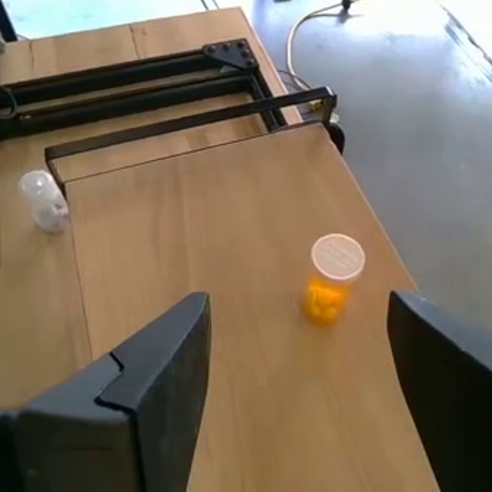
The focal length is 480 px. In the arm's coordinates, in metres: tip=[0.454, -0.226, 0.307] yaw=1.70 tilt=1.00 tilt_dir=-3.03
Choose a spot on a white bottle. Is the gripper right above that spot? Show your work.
White bottle: at (41, 193)
Where the gripper would land: (272, 457)
Error right in the image ≈ -0.211 m
Error up in the image ≈ 0.240 m
Image right, in the arm's axes = (cos(yaw), sin(yaw)) = (cos(1.70), sin(1.70)) = (-0.129, 0.992)
Image up, in the arm's axes = (-sin(yaw), cos(yaw)) = (-0.992, -0.129)
Move = error right × image right + error up × image up = -0.211 × (-0.129, 0.992) + 0.240 × (-0.992, -0.129) = (-0.211, -0.240) m
Target = tip + move = (0.454, -0.226) + (-0.211, -0.240) = (0.243, -0.466) m
Distance to move = √((-0.211)² + (-0.240)²) = 0.320 m
Lined up (within 0.02 m)? 0.320 ≥ 0.02, so no
